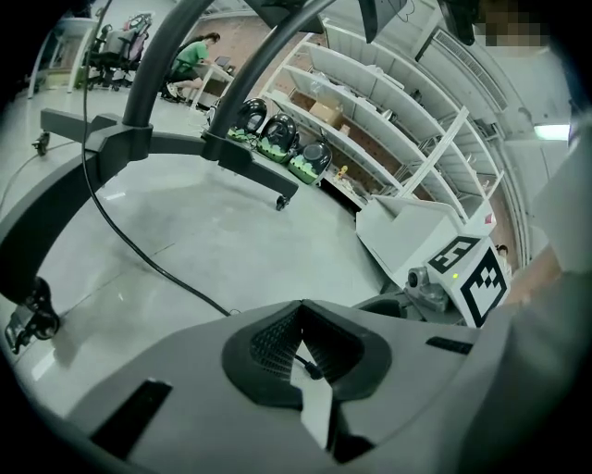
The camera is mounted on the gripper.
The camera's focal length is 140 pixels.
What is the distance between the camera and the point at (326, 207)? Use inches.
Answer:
41.1 in
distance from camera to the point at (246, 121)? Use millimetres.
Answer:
888 mm
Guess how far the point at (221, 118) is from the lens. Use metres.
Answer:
0.253 m
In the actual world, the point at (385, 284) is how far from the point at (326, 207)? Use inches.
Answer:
26.9 in
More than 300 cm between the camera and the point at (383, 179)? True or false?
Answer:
false
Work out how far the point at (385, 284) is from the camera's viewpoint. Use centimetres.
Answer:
52.6 cm
